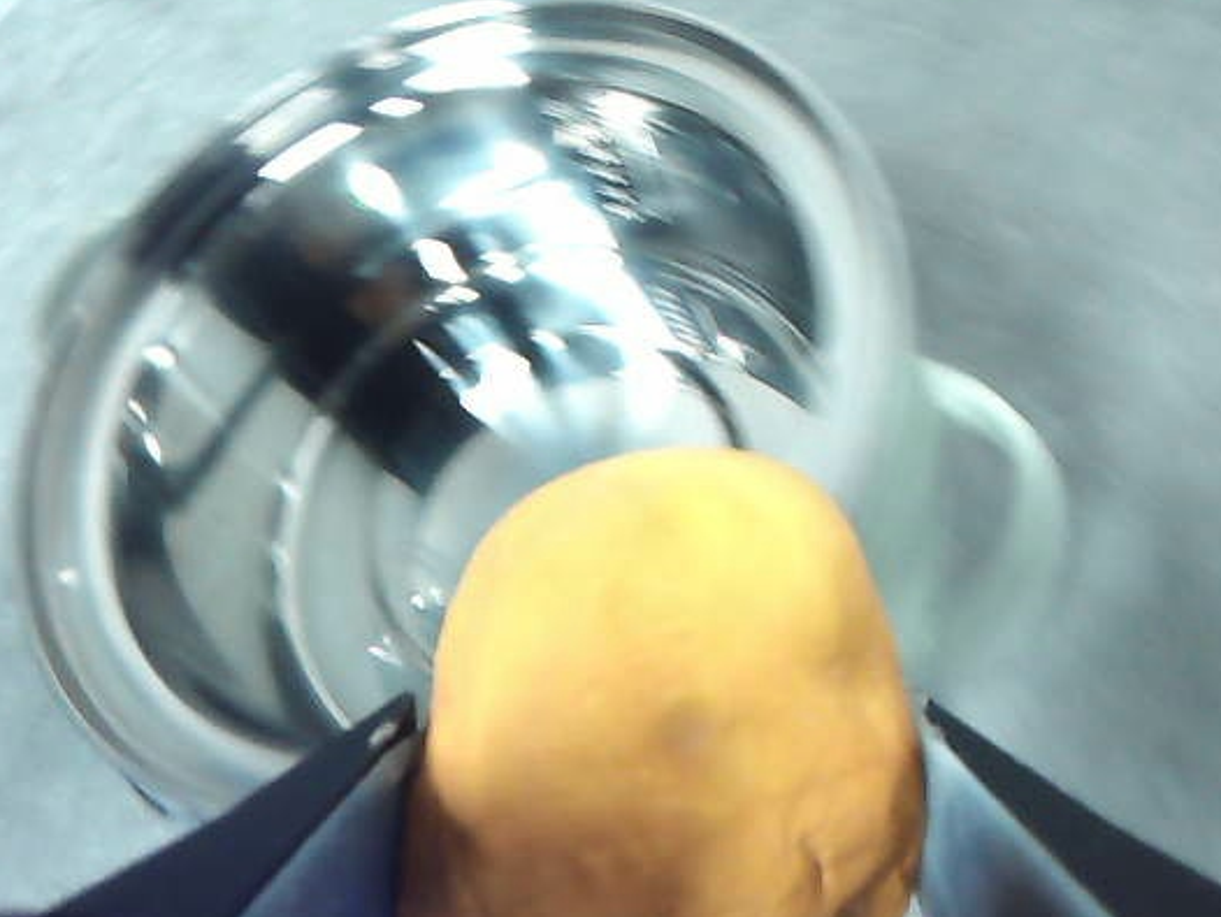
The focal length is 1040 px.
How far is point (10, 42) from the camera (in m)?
0.655
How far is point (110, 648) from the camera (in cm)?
26.1
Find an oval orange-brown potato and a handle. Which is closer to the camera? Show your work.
Oval orange-brown potato: pixel (667, 795), depth ≈ 9.8 cm
Handle: pixel (1010, 581), depth ≈ 34.0 cm
Depths: 9.8 < 34.0
Closer to the camera: oval orange-brown potato
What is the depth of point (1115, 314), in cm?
36.8
